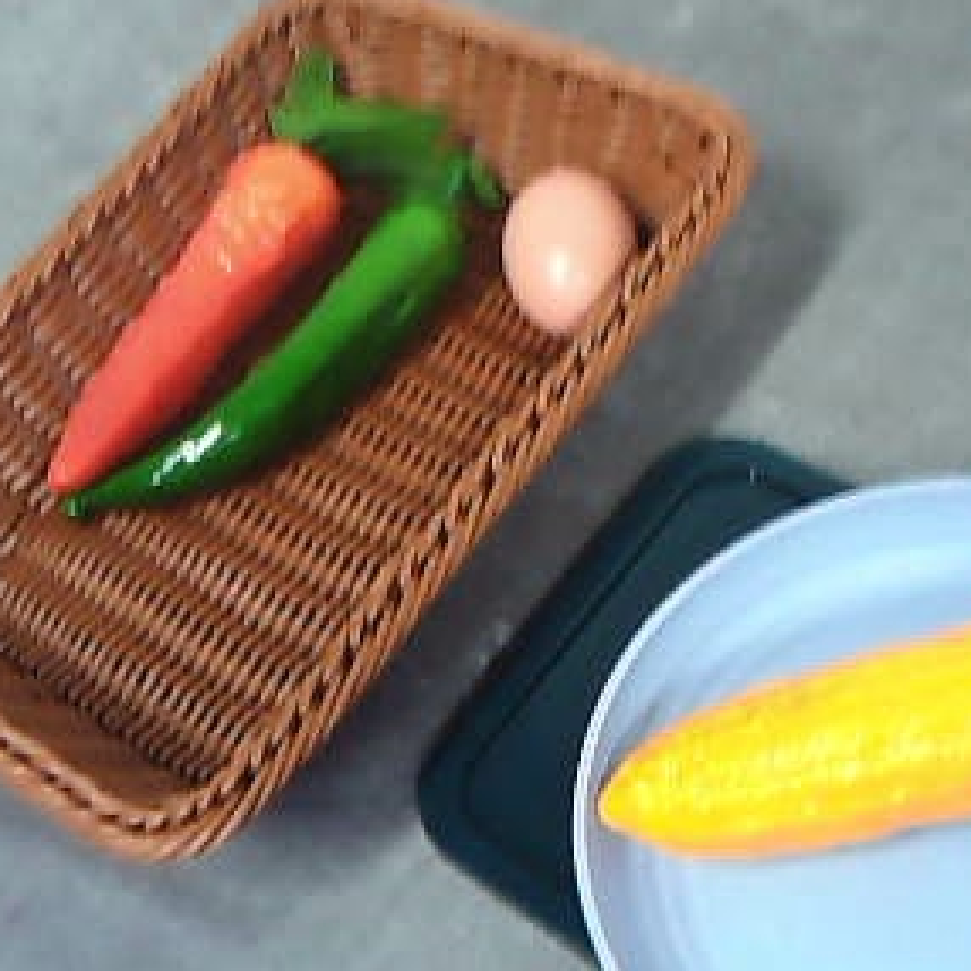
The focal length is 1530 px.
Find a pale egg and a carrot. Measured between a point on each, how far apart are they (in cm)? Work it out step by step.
Pale egg: pixel (565, 246), depth ≈ 47.2 cm
Carrot: pixel (202, 310), depth ≈ 50.8 cm
Gap across the image ≈ 11.8 cm
Depth gap = 50.8 - 47.2 = 3.6 cm
Distance = √(gap across the image² + depth gap²) = √(11.8² + 3.6²) = 12.3 cm
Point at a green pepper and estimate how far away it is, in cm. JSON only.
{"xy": [303, 371], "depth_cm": 48.8}
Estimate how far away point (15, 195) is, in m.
0.616
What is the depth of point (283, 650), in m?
0.469
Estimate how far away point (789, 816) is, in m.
0.380
